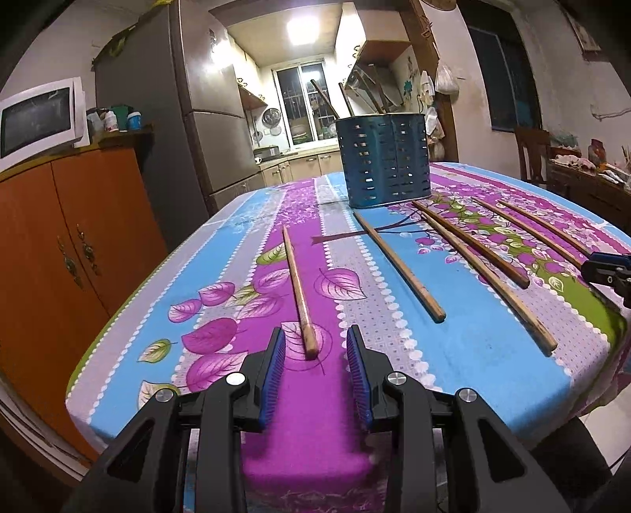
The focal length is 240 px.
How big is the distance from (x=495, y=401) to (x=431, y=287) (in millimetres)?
101

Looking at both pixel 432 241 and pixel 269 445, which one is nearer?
pixel 269 445

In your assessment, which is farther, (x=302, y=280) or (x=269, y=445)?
(x=302, y=280)

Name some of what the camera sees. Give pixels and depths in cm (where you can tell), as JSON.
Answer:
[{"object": "microwave", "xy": [36, 118]}, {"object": "worktop", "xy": [492, 347], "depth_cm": 10.6}, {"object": "blue holder", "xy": [384, 160], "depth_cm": 32.2}]

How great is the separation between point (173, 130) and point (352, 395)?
104.4 centimetres

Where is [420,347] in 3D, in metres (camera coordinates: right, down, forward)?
(0.060, 0.045, 0.124)

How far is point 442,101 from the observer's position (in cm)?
116.7

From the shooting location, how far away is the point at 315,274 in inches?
8.56

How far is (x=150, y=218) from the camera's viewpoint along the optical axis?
786 mm

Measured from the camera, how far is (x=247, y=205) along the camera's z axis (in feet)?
1.88

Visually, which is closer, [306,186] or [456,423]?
[456,423]

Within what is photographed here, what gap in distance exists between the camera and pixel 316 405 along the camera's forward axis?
106 millimetres

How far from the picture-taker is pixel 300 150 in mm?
3262

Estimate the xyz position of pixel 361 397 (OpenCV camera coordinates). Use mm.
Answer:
(17, 46, 77)

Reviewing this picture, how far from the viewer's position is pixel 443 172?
0.55 metres

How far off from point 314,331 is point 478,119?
1.89 meters

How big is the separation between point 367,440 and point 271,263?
201mm

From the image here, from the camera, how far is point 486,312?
0.13m
